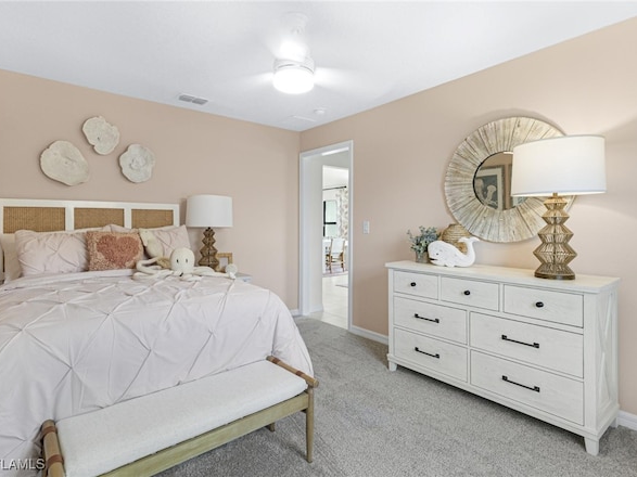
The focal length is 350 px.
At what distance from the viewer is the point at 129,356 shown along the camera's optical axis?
156cm

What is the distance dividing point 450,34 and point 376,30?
0.48 m

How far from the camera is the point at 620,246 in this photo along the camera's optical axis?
2.09 meters

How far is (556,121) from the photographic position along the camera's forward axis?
2318 mm

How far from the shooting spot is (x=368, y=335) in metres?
3.63

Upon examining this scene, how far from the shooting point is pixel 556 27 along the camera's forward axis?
212 cm

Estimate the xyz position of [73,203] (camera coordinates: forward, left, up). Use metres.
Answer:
(2.96, 2.13, 0.30)

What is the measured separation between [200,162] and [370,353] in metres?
2.64

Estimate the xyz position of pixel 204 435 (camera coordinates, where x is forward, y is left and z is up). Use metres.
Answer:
(1.40, 0.46, -0.80)

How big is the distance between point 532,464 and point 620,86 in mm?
2174

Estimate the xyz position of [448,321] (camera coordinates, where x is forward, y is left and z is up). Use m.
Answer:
(2.43, -0.91, -0.58)

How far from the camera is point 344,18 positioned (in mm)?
2010

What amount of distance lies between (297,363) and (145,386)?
0.83m

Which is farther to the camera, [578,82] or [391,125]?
[391,125]

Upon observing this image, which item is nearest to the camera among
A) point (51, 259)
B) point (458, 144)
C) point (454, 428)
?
point (454, 428)

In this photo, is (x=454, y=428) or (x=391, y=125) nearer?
(x=454, y=428)

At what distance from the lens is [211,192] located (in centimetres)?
382

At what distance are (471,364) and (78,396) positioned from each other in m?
2.21

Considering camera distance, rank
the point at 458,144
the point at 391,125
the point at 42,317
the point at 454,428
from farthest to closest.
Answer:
the point at 391,125 > the point at 458,144 > the point at 454,428 > the point at 42,317

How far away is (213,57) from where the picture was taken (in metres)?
2.46

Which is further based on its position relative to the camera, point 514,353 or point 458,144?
point 458,144

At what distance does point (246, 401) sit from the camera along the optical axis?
1.54 m

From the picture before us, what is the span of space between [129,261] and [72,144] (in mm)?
1240
